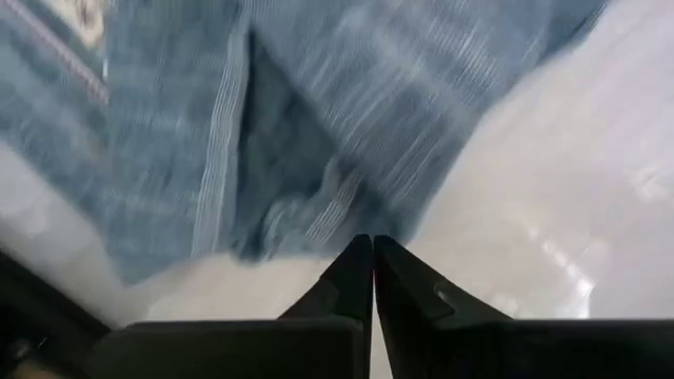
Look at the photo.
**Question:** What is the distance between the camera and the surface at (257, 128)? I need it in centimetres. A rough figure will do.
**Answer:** 14

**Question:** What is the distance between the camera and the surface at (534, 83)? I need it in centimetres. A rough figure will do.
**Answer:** 15

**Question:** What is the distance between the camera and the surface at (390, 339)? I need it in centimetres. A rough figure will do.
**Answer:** 8

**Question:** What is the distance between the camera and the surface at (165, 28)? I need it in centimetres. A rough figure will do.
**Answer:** 13

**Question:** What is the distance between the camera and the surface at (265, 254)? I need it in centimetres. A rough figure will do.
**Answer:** 15

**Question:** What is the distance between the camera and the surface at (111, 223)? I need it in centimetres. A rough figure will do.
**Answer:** 14

